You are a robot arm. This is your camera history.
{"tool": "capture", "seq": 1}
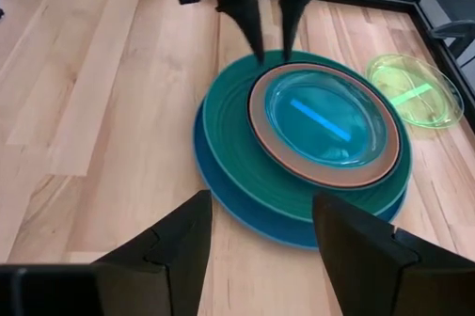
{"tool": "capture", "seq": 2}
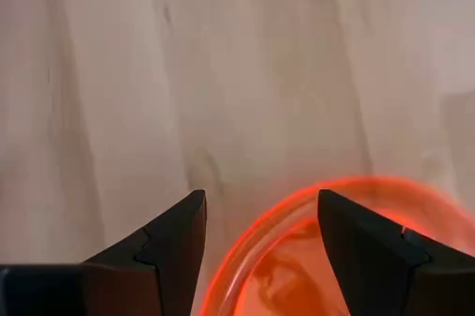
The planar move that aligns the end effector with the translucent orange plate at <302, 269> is 20 millimetres right and 49 millimetres down.
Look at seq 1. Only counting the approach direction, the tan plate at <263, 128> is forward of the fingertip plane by 227 millimetres.
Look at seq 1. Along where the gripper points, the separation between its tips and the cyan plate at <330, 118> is 275 millimetres.
